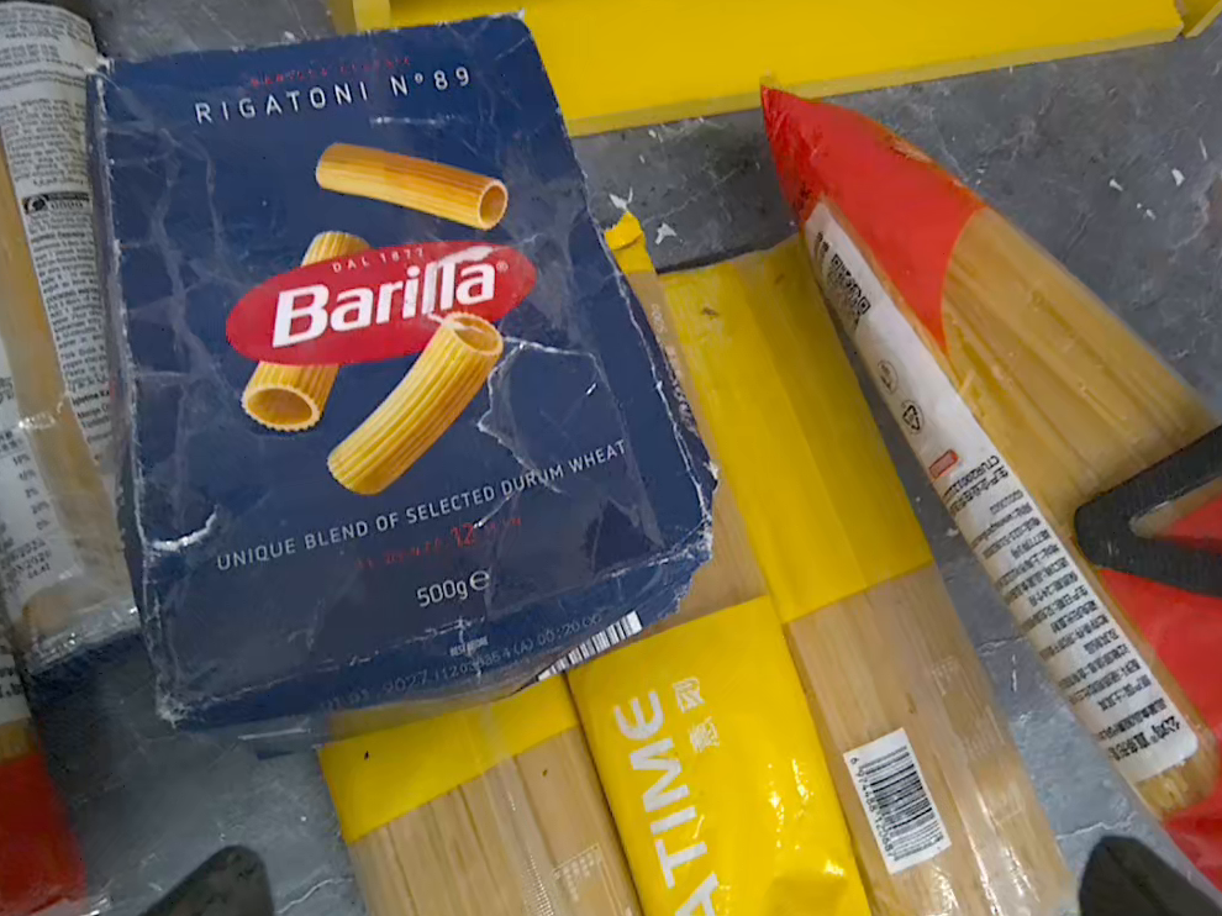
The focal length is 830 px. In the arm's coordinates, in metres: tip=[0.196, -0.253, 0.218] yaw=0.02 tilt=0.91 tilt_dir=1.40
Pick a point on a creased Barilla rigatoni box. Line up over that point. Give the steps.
Creased Barilla rigatoni box: at (421, 479)
Going straight down, the gripper lands at: (533, 860)
Error right in the picture ≈ -0.041 m
Error up in the picture ≈ 0.091 m
Picture right, in the arm's axes = (cos(yaw), sin(yaw)) = (cos(0.02), sin(0.02)) = (1.000, 0.020)
Picture up, in the arm's axes = (-sin(yaw), cos(yaw)) = (-0.020, 1.000)
Move = error right × picture right + error up × picture up = -0.041 × (1.000, 0.020) + 0.091 × (-0.020, 1.000) = (-0.043, 0.090) m
Goal = tip + move = (0.196, -0.253) + (-0.043, 0.090) = (0.153, -0.163) m
Length of the move = √((-0.043)² + 0.090²) = 0.100 m
Lined up before moving (within 0.02 m)? 0.100 ≥ 0.02, so no
